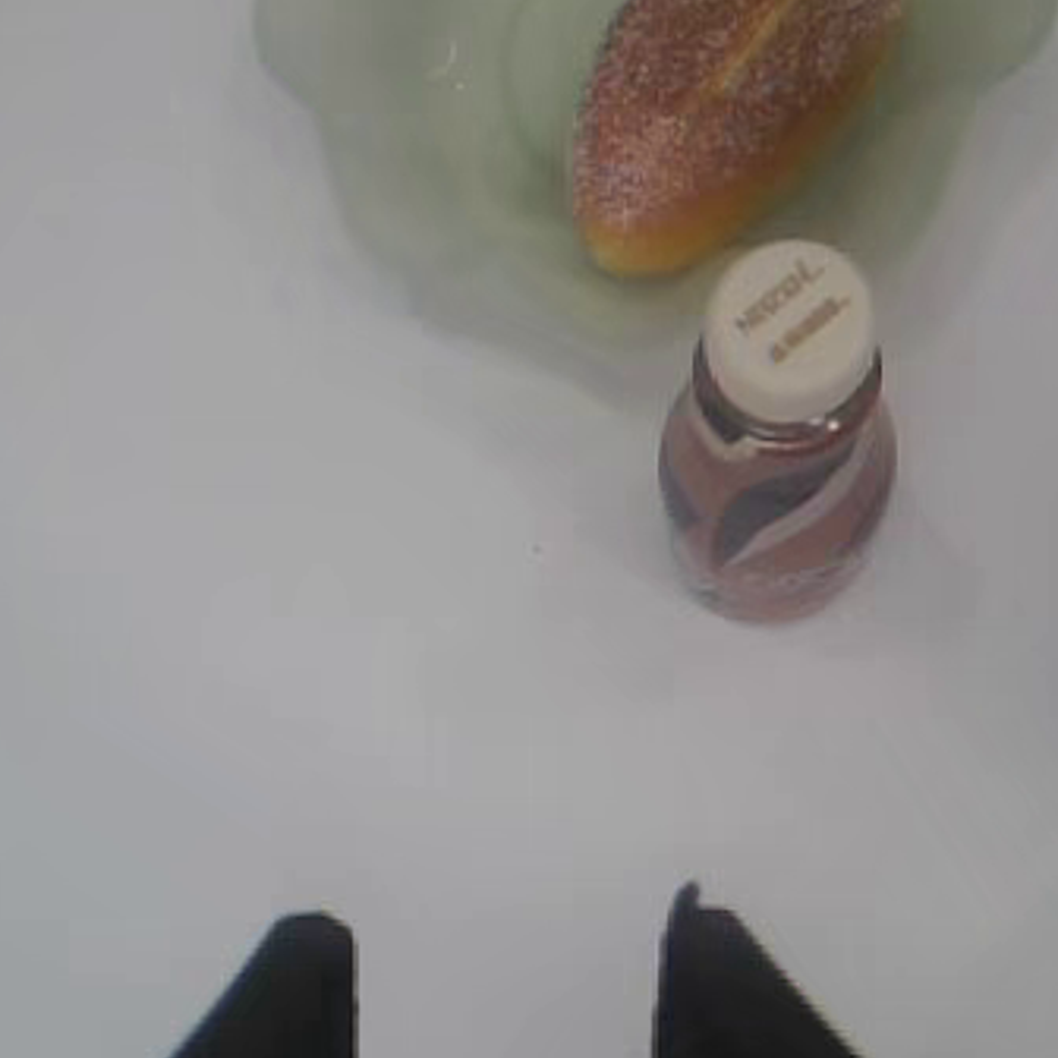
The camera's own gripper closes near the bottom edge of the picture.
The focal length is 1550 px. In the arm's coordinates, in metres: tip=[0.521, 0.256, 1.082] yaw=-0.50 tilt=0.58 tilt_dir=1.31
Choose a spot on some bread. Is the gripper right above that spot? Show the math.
Bread: pixel (757, 39)
Going straight down, the gripper lands at: (655, 955)
Error right in the image ≈ 0.031 m
Error up in the image ≈ 0.237 m
Image right, in the arm's axes = (cos(yaw), sin(yaw)) = (cos(-0.50), sin(-0.50)) = (0.878, -0.479)
Image up, in the arm's axes = (-sin(yaw), cos(yaw)) = (0.479, 0.878)
Move = error right * image right + error up * image up = 0.031 * (0.878, -0.479) + 0.237 * (0.479, 0.878) = (0.141, 0.193) m
New position = tip + move = (0.521, 0.256) + (0.141, 0.193) = (0.662, 0.449) m
Length of the move = sqrt(0.141^2 + 0.193^2) = 0.239 m
Lined up (within 0.02 m)? 0.239 >= 0.02, so no
